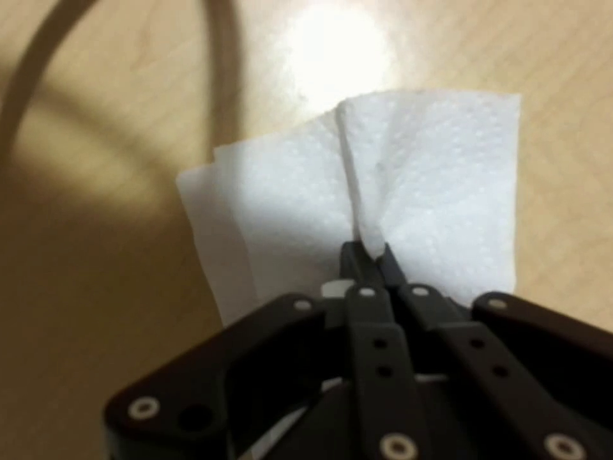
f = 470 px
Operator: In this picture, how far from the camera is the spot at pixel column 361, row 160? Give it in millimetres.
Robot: 163 mm
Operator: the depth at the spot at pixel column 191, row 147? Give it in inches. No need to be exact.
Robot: 7 in
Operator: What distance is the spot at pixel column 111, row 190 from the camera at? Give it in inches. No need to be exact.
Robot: 7 in
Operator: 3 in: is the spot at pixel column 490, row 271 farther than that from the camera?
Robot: yes
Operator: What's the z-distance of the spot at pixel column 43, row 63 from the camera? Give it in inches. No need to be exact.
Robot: 7 in
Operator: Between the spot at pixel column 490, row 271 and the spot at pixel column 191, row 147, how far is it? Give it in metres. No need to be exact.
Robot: 0.12 m
